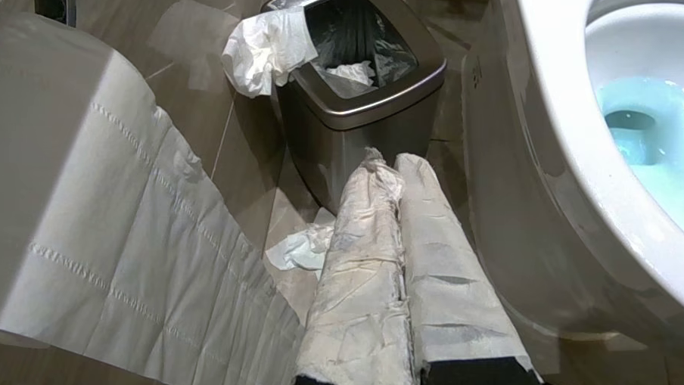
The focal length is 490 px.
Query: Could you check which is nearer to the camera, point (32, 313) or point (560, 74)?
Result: Point (32, 313).
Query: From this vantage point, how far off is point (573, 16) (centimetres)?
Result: Approximately 45.2 cm.
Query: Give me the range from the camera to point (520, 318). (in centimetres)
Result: Approximately 71.4 cm.
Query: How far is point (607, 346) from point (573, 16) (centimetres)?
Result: Approximately 49.4 cm.
